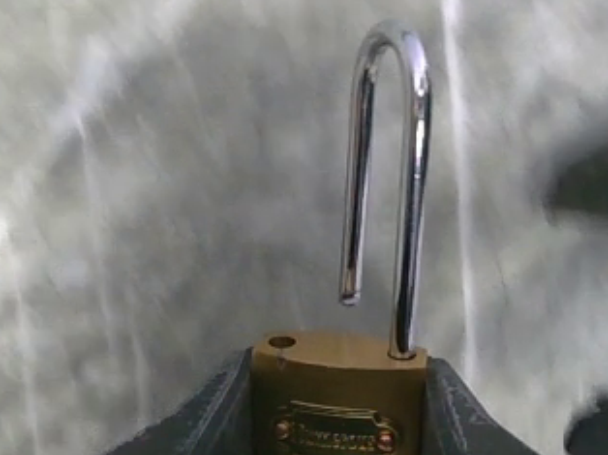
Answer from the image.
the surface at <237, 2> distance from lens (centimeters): 15
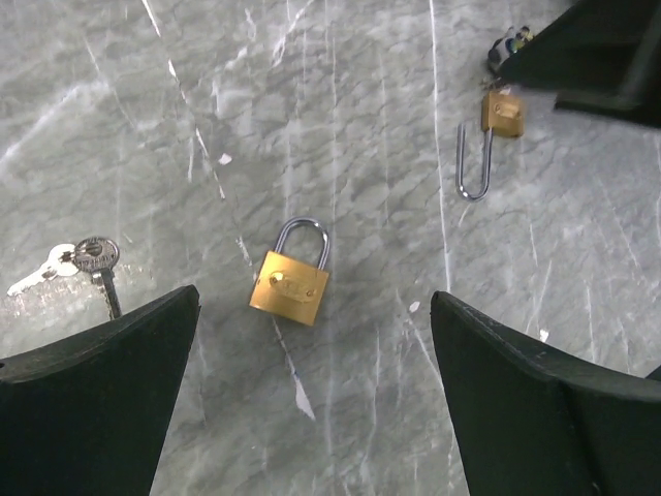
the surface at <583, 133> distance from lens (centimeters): 32
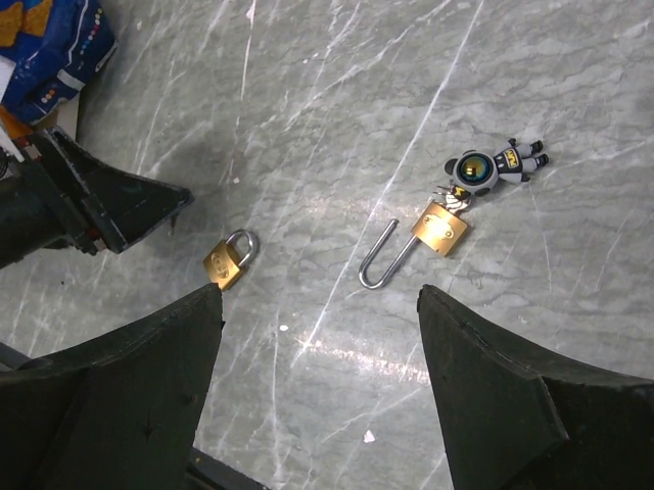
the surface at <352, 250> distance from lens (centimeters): 31
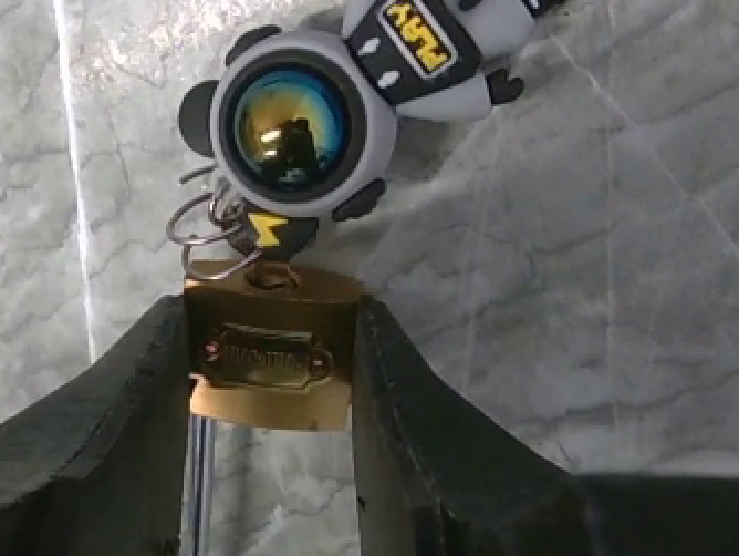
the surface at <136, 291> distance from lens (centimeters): 17
